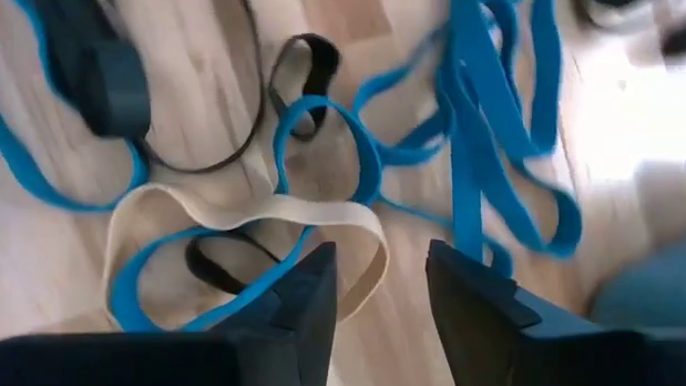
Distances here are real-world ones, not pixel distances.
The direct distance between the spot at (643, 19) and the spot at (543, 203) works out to 14 cm.
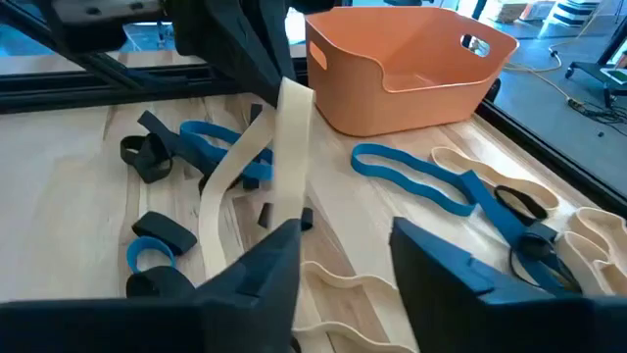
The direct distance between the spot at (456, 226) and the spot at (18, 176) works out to 46 cm.
